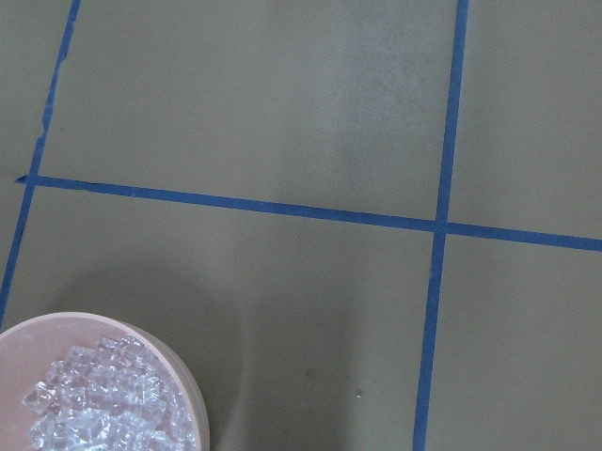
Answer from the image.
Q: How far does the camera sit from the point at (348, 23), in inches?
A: 16.8 in
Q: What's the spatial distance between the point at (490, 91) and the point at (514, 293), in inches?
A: 7.2 in
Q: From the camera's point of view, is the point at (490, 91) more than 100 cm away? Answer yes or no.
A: No
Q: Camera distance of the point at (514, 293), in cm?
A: 36.8 cm
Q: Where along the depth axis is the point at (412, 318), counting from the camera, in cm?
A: 37.5 cm
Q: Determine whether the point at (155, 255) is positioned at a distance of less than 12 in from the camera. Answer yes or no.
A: No
